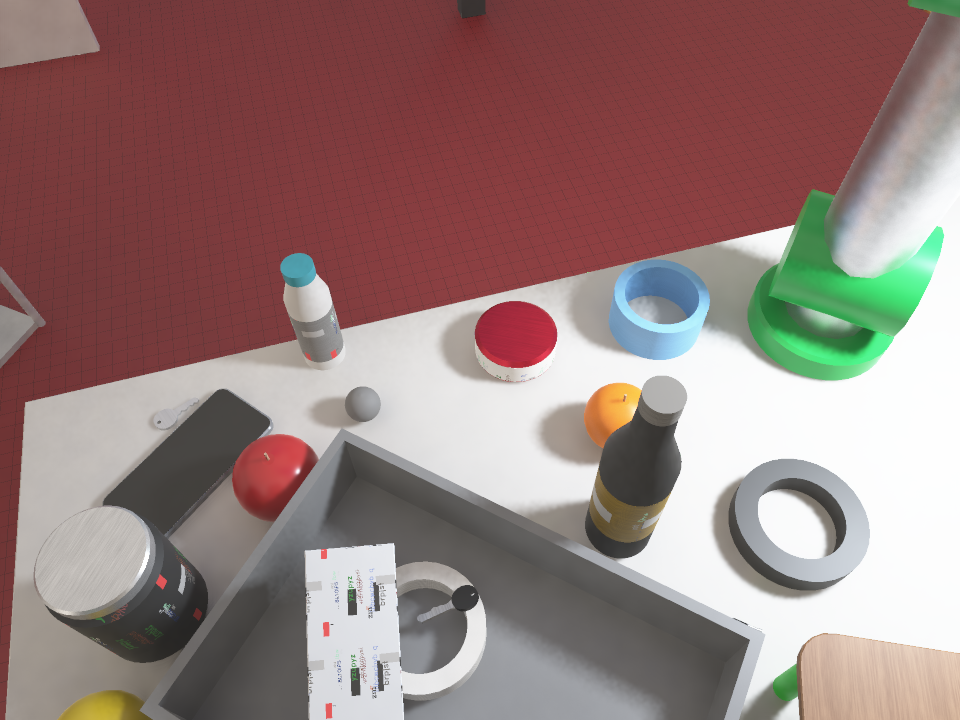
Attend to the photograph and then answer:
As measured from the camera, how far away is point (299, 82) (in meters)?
2.342

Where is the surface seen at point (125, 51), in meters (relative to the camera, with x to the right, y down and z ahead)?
(-1.134, -0.987, 2.445)

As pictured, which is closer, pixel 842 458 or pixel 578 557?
pixel 578 557

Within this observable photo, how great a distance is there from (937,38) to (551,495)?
0.463 meters

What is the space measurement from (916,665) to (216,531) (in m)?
0.578

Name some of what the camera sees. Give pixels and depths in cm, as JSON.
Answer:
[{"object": "can", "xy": [515, 341], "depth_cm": 77.4}, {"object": "phone", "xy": [191, 461], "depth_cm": 73.4}]

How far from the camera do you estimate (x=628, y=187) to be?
2.064 m

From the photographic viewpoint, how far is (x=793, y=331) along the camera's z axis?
77.6 centimetres

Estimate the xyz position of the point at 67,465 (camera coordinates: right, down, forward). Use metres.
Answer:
(-0.401, 0.102, 0.742)

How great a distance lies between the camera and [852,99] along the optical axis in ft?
7.403

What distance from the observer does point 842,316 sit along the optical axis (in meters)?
0.727

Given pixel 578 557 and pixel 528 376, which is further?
pixel 528 376

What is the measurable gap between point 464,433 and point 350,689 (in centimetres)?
29.5

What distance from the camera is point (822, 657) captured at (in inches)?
21.55

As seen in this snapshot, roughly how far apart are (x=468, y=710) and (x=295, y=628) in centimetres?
16.1

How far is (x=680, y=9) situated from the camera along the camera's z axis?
253.0 centimetres

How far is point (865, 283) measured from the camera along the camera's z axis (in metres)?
0.689

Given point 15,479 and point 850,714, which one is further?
point 15,479
